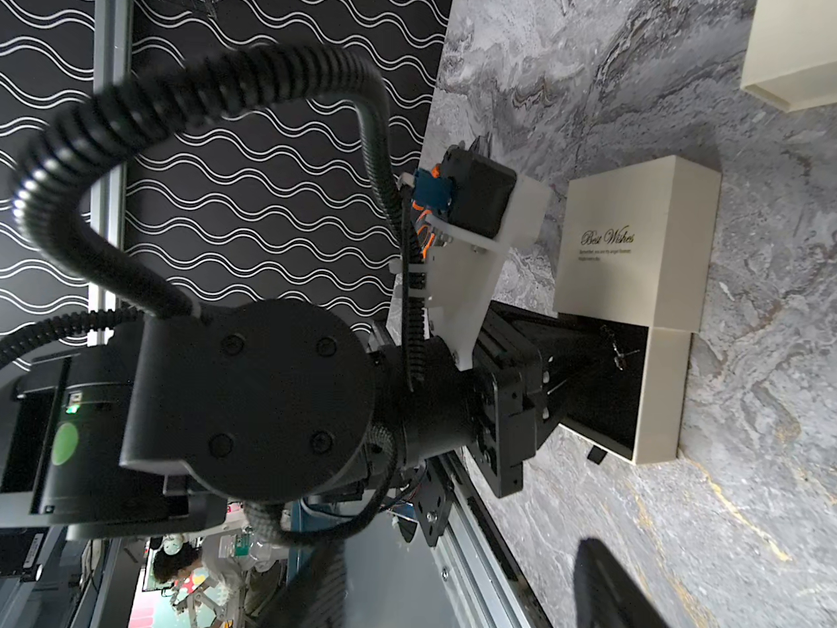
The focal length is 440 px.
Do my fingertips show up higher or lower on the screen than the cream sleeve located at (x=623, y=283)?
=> lower
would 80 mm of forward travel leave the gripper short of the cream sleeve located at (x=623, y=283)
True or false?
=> true
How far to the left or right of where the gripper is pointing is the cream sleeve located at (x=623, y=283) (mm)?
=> right 85 mm
